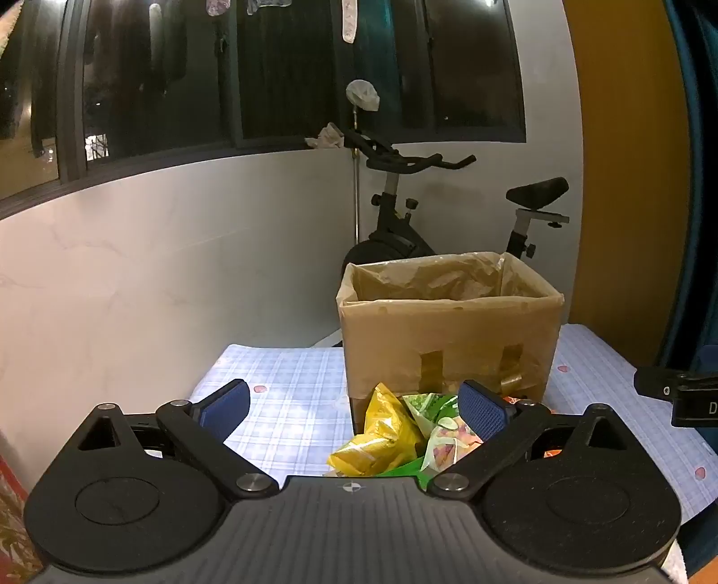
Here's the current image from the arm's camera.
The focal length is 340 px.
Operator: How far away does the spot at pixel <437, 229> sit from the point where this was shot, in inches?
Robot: Somewhere near 63.2 in.
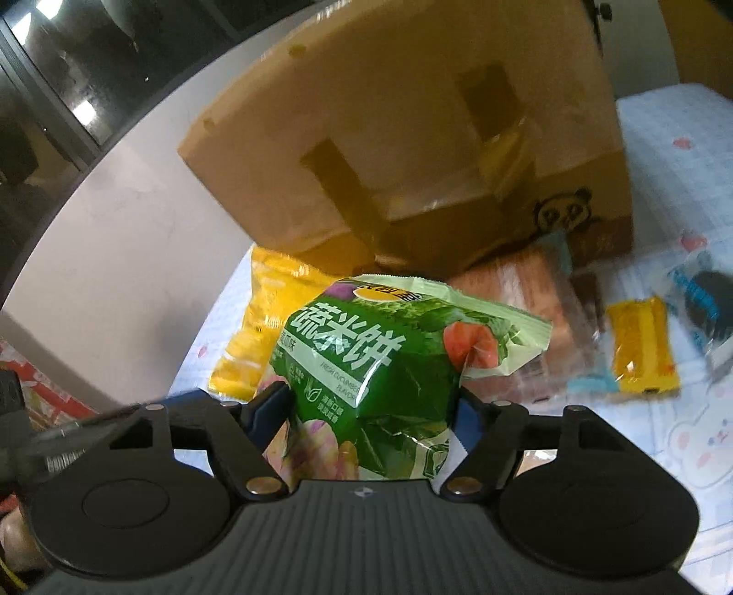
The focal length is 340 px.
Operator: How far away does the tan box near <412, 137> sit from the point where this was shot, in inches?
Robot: Somewhere near 6.9 in.
